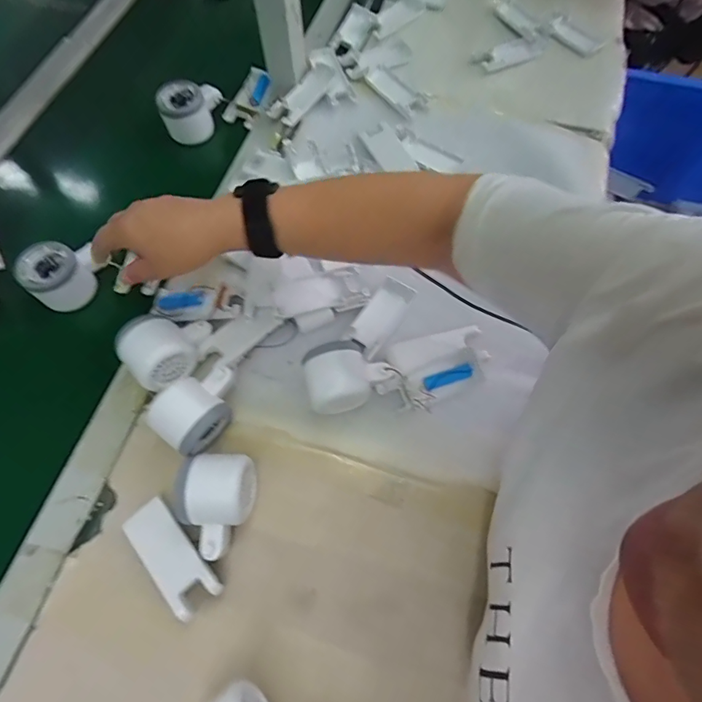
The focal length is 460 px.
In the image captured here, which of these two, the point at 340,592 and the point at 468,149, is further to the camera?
the point at 468,149

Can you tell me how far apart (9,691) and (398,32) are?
832 mm

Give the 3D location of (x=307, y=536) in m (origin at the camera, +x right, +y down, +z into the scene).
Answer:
(-0.039, 0.166, 0.408)

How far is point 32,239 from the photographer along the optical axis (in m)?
0.630

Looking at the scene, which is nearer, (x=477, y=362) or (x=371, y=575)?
(x=371, y=575)

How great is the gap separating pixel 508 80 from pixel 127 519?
0.683m

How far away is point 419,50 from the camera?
0.625 m

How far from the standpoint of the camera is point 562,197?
11.95 inches

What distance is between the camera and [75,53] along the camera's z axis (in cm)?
66.9

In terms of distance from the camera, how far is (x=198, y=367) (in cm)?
46.0

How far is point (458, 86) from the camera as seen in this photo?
0.611 m

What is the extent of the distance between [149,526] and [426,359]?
0.298 meters

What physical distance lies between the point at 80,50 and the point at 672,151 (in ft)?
2.995

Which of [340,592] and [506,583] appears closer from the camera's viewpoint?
[506,583]

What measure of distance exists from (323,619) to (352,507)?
0.093 m

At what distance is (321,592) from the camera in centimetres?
39.2

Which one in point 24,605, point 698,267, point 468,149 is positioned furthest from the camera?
point 468,149

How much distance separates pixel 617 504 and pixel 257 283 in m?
0.355

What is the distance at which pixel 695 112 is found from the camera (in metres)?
0.665

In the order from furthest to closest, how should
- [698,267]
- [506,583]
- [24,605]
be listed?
[24,605], [506,583], [698,267]

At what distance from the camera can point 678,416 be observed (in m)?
0.221

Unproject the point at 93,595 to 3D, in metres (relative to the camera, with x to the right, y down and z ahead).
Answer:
(-0.219, 0.208, 0.389)

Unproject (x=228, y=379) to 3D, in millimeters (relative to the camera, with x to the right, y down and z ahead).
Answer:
(-113, 27, 426)
